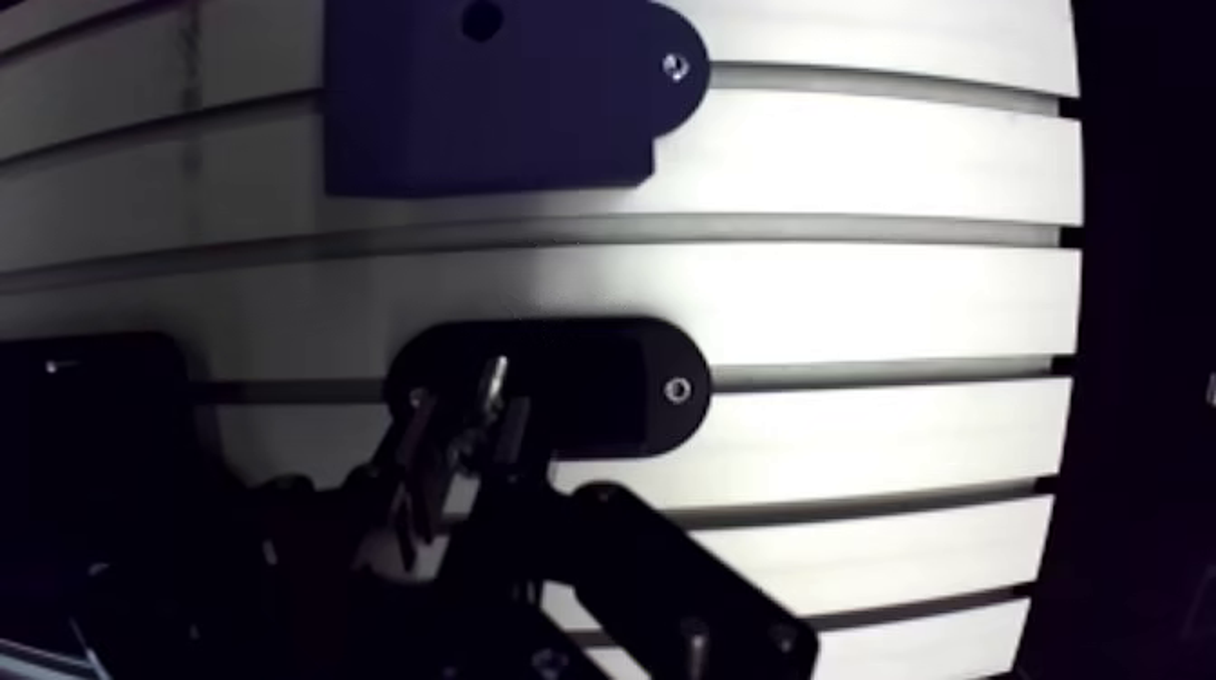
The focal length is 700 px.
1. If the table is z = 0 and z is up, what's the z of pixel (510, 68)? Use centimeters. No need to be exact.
approximately 7 cm
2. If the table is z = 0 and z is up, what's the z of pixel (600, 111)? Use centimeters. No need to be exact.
approximately 7 cm
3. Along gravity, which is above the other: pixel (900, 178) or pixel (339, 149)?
pixel (339, 149)
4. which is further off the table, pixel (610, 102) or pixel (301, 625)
pixel (301, 625)
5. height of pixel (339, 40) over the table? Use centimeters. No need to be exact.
approximately 7 cm
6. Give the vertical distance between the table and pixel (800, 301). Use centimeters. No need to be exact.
approximately 0 cm
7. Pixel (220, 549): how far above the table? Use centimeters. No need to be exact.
approximately 12 cm
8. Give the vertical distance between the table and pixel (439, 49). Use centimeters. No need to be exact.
approximately 7 cm
